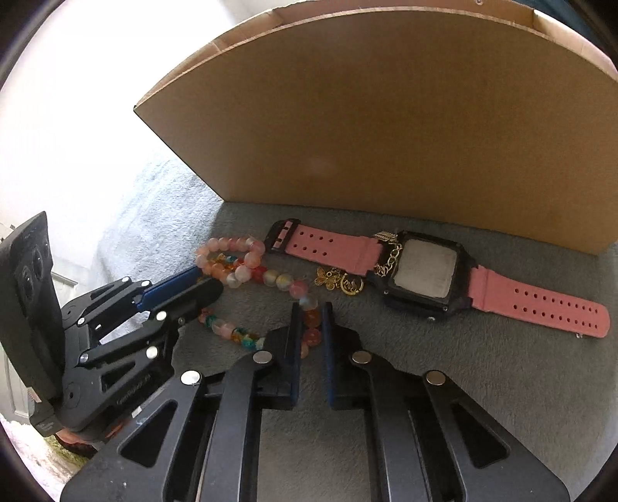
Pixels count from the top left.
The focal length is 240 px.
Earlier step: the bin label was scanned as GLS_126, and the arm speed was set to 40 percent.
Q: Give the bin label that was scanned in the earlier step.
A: The scanned bin label was GLS_126.
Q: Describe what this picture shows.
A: A black gripper reaches toward a beaded bracelet and a pink-strapped watch with gold charms lying on a grey cloth in front of a cardboard box, with another black gripper-like device at the left.
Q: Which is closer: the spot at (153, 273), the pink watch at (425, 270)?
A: The pink watch at (425, 270)
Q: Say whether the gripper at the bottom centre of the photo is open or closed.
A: Slightly open
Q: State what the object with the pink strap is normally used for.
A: Telling the time on the wrist
